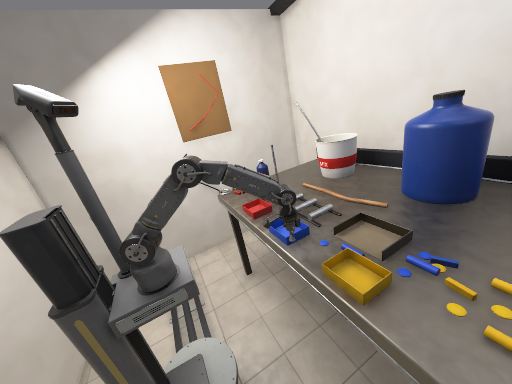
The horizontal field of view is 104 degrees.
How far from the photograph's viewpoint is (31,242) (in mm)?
538

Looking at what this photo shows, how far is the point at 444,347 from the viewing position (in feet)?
1.494

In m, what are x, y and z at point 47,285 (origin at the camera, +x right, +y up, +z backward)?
(-0.594, -0.267, -0.576)

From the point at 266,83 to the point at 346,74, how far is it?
90.6cm

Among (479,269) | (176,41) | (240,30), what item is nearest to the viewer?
(479,269)

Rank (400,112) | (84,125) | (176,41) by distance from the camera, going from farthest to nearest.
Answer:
(176,41) → (84,125) → (400,112)

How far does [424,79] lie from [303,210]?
120.7 centimetres

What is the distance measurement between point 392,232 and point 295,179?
912mm

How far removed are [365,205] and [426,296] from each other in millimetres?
566

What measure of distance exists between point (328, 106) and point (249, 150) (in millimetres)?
980

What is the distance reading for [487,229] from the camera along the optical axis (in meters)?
0.751

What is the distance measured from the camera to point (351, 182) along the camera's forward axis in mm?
1390

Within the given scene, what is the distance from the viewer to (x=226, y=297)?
177.7 centimetres

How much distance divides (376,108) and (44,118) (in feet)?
6.595

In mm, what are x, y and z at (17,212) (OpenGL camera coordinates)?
(-1648, -142, -1397)

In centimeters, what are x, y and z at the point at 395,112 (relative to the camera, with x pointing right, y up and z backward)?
(107.2, 61.1, -155.4)

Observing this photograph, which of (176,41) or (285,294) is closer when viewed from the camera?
(285,294)

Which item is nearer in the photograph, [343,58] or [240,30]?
[343,58]

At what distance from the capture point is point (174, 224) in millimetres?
2250

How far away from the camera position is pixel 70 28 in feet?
5.056

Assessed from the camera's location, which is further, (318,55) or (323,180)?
(318,55)

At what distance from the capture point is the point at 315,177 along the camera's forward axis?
1622mm

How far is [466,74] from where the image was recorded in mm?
1164
